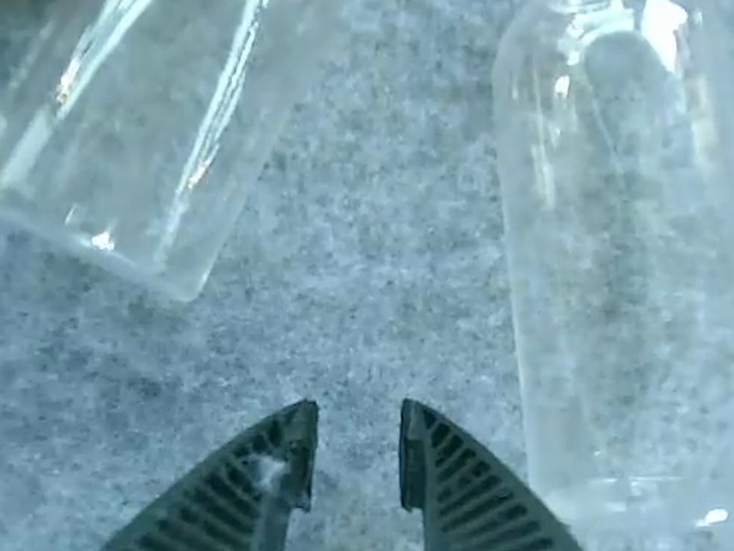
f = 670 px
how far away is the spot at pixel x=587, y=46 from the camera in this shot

14.7cm, roughly.

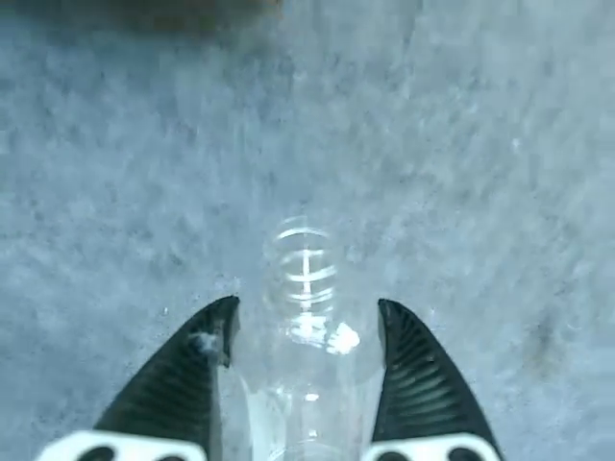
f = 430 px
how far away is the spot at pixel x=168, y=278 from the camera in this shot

18.1cm, roughly.

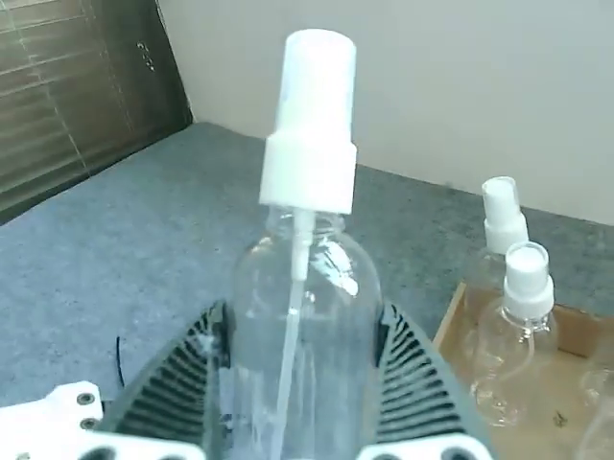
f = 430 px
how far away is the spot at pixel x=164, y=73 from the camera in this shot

69.1cm, roughly.

